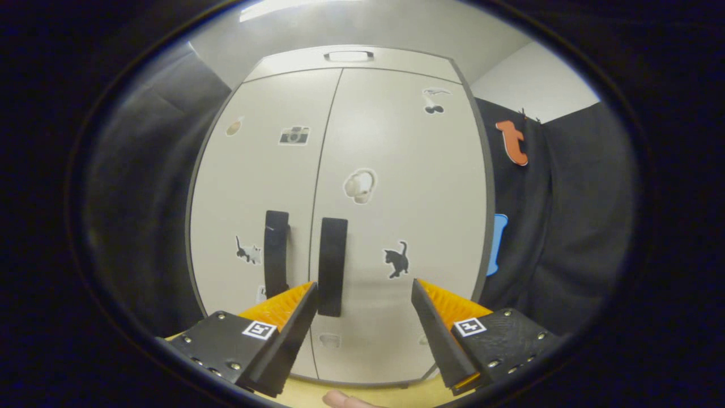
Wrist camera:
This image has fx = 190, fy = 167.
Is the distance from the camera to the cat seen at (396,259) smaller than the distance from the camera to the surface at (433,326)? no
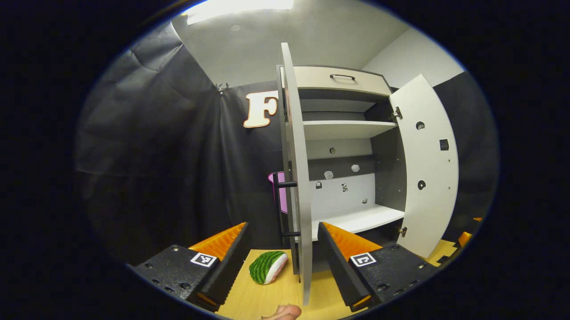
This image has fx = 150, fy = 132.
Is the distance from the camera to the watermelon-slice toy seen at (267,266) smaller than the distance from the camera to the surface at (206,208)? yes
